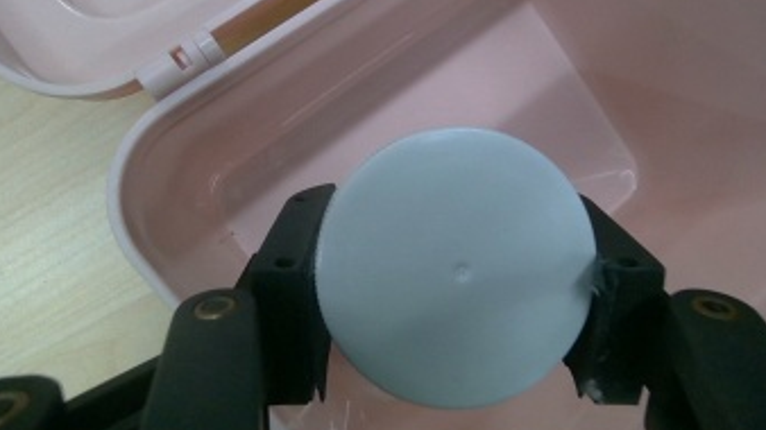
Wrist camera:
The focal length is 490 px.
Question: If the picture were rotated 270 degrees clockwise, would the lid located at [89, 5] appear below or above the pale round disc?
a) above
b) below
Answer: b

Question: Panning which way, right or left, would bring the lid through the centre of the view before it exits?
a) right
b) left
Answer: b

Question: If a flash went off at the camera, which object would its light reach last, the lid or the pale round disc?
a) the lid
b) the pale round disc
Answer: a

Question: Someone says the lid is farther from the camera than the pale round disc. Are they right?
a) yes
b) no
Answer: a

